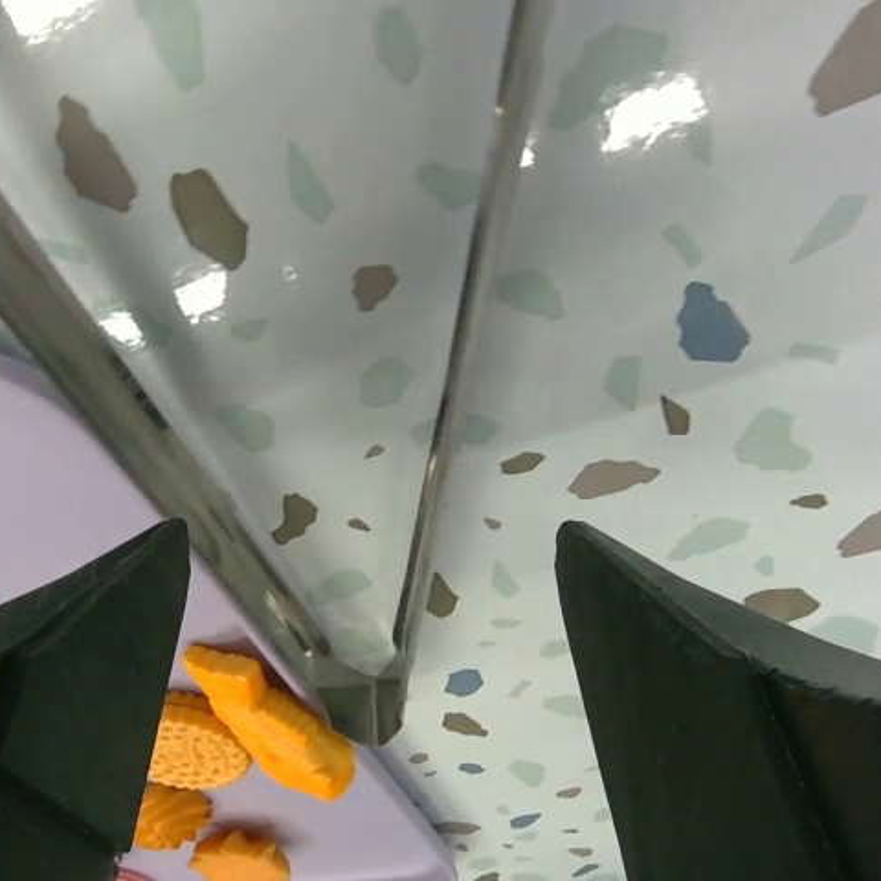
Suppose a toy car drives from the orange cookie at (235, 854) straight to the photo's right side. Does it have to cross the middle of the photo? Yes
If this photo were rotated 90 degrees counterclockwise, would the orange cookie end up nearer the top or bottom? Bottom
